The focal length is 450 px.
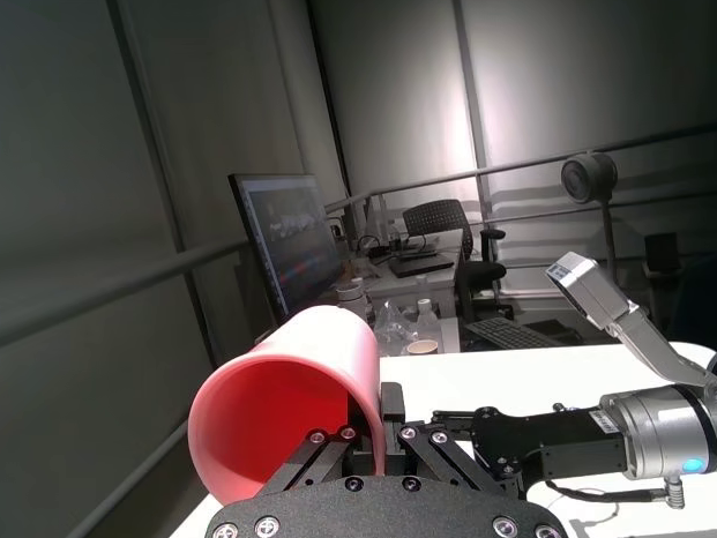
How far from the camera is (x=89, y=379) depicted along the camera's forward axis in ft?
3.217

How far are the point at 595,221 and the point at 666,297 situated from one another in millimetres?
674

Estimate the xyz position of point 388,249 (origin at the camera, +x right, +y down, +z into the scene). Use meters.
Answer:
(0.158, -0.101, 2.393)

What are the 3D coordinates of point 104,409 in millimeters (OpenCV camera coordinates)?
(-575, 318, 1007)

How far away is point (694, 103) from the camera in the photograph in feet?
8.546

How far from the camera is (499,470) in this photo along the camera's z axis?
0.970 feet

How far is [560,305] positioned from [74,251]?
9.651 feet

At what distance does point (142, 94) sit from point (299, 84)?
1.523 meters

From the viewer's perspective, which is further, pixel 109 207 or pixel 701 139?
pixel 701 139

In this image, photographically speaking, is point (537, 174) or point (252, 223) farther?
point (537, 174)

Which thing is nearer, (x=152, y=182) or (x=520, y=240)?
(x=152, y=182)

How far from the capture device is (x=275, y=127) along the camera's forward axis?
7.466ft

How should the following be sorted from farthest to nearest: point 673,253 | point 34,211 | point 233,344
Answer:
point 673,253, point 233,344, point 34,211

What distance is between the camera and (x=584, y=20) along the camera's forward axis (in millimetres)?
2646

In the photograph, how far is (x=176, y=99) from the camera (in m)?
1.485

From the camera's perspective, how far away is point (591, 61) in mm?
2690

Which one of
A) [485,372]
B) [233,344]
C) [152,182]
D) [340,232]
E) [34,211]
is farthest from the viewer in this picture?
[340,232]

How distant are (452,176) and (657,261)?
4.331ft

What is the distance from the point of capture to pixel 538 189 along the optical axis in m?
3.000

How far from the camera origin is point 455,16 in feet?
9.370

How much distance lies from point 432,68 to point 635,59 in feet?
3.867

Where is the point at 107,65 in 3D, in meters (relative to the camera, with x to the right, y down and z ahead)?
(-0.677, -0.551, 1.199)

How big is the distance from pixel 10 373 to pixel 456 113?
282.9 cm
